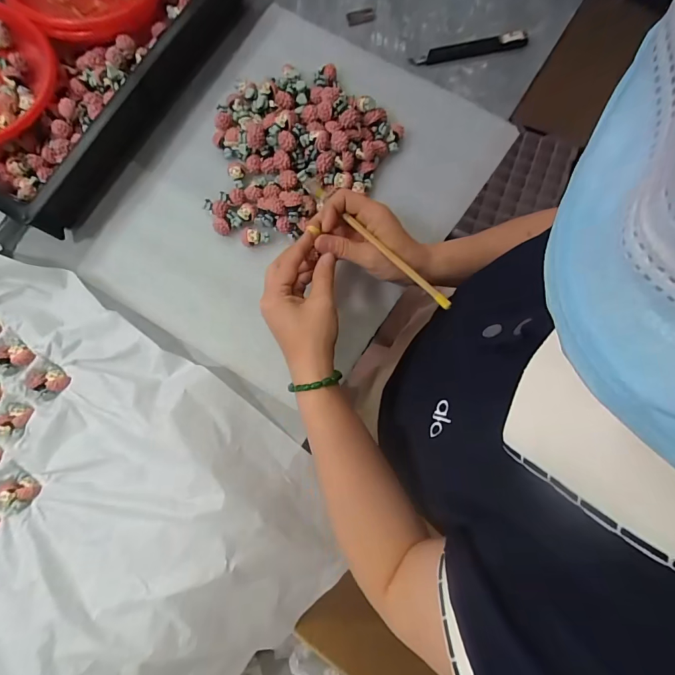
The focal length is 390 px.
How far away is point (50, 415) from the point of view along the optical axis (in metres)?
0.38

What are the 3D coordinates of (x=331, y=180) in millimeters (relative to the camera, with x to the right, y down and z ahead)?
(-7, -170, 423)

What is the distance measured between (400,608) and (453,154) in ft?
1.50

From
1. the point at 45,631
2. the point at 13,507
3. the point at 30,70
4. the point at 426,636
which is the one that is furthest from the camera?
the point at 30,70

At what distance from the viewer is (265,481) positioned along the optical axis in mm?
382

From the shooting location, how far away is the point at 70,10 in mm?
454

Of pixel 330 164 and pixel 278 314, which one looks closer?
pixel 278 314

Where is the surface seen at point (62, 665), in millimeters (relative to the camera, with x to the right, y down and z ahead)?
(-236, 281, 334)

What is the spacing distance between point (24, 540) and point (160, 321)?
237 mm

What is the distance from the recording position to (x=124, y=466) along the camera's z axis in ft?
1.24

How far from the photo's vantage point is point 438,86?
1.548 feet

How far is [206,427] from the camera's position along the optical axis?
1.227 ft

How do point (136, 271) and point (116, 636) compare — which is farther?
point (136, 271)

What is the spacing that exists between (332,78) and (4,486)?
54.9 centimetres

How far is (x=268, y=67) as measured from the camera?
494mm

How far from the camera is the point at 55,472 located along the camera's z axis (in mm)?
377

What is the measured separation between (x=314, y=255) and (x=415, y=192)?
164 millimetres

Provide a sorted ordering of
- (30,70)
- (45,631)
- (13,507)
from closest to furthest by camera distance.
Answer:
(45,631), (13,507), (30,70)

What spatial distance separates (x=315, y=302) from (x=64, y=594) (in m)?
0.35

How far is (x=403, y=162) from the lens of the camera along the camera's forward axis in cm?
44.9

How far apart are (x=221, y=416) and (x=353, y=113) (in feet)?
1.11

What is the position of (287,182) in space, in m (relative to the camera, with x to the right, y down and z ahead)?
(-0.053, -0.167, 0.420)

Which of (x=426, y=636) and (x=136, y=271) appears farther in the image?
(x=136, y=271)
